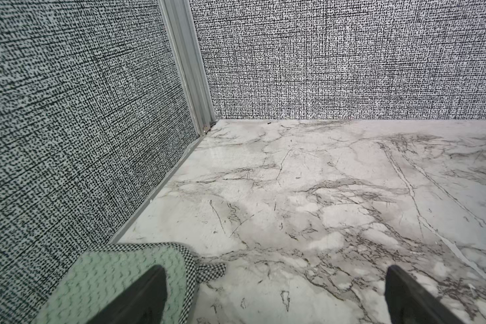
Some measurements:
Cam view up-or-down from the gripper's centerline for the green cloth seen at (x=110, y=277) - Down.
